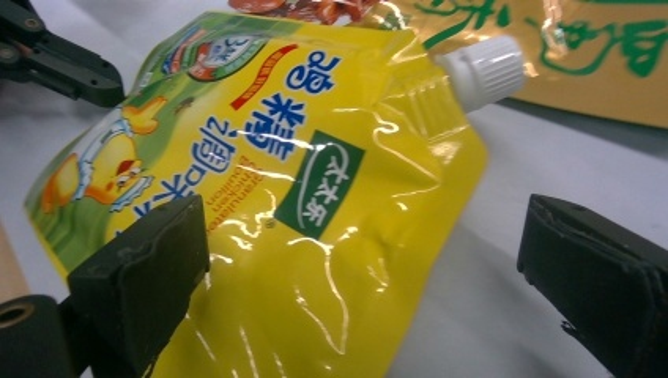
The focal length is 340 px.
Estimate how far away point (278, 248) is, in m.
0.111
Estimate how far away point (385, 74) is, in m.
0.116
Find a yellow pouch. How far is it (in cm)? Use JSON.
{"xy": [293, 118], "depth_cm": 12.0}
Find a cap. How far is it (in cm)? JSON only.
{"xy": [482, 66], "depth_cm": 11.5}
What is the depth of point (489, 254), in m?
0.116
